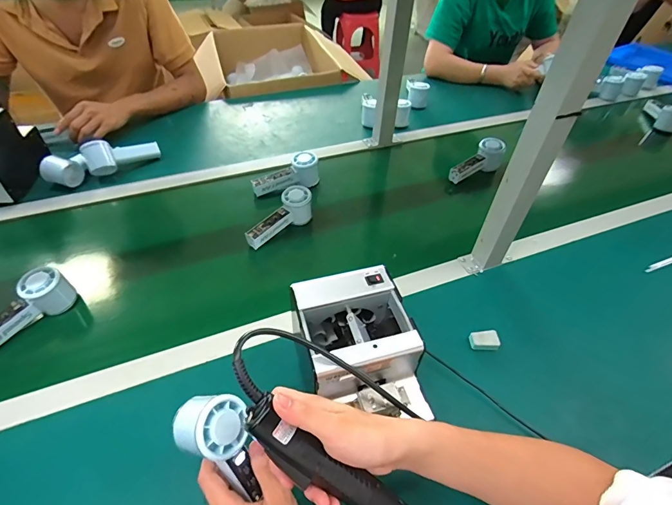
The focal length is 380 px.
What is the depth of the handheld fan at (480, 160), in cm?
89.1
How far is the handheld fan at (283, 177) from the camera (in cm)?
83.4
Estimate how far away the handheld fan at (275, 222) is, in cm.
73.3
